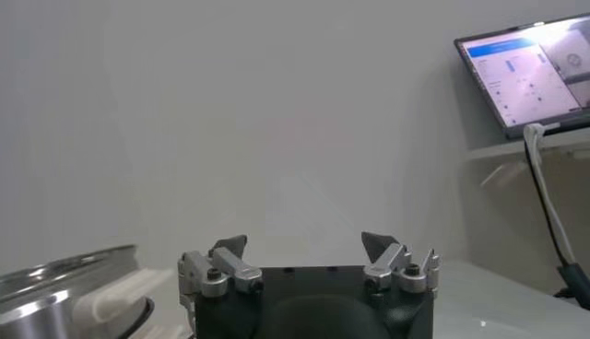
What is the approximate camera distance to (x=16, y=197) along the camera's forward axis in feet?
2.017

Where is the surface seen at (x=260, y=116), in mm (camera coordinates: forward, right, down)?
(656, -79, -126)

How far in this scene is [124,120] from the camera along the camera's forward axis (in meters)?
0.638

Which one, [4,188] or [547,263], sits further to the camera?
[547,263]

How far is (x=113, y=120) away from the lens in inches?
25.08

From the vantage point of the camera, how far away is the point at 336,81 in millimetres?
669

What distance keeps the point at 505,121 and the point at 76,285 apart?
2.329ft

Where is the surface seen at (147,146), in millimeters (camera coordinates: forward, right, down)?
(645, -320, -60)

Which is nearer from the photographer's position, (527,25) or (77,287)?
(77,287)

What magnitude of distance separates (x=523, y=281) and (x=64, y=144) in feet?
3.423

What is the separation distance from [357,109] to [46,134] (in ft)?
2.163

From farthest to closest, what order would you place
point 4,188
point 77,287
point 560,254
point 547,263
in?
point 547,263, point 4,188, point 560,254, point 77,287

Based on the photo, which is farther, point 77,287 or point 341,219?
point 341,219

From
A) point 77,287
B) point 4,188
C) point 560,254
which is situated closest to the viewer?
point 77,287

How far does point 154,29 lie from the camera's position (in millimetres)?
641

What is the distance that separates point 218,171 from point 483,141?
1.975 feet

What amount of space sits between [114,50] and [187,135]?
0.235m

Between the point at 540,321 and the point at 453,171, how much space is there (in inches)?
14.23

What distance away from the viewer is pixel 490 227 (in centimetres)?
68.1

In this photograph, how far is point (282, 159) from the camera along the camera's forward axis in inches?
25.90

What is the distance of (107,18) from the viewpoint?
635 mm

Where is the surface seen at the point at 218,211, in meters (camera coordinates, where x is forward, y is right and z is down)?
(0.655, -0.168, 0.079)

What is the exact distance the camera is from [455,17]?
69.8 cm
